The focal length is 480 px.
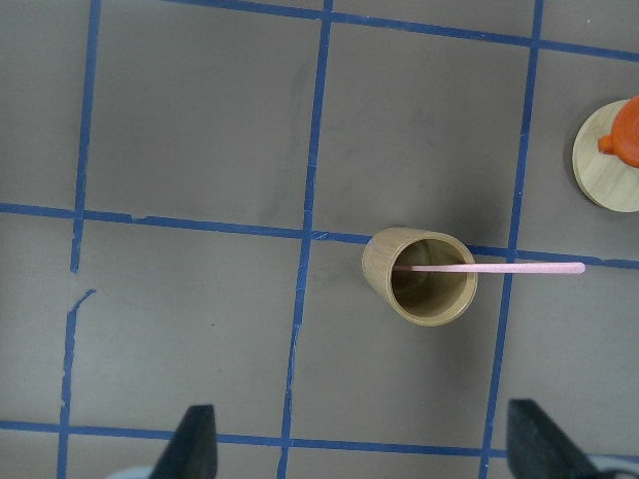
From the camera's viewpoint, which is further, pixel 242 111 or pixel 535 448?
pixel 242 111

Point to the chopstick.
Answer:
(506,269)

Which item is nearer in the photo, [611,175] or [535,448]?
[535,448]

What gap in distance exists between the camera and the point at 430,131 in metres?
0.53

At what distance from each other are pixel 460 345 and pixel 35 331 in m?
0.47

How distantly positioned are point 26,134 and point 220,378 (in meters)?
0.34

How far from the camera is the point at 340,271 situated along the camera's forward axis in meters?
0.54

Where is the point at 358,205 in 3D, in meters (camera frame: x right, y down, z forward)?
(0.043, -0.038, 0.534)

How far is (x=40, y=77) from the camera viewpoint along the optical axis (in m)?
0.50

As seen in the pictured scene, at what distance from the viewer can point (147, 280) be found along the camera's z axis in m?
0.53

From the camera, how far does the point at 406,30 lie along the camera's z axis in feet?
1.71

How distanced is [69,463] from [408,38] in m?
0.60

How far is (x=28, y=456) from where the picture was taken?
0.53m

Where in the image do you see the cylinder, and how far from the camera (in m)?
(419, 278), 0.531 m

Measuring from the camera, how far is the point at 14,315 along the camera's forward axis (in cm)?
52.0

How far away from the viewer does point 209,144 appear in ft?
1.70

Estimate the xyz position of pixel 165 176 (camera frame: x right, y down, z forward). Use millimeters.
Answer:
(-167, -68, 518)

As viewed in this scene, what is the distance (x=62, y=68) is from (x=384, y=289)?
40.7 centimetres

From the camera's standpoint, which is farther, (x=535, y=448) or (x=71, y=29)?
(x=71, y=29)
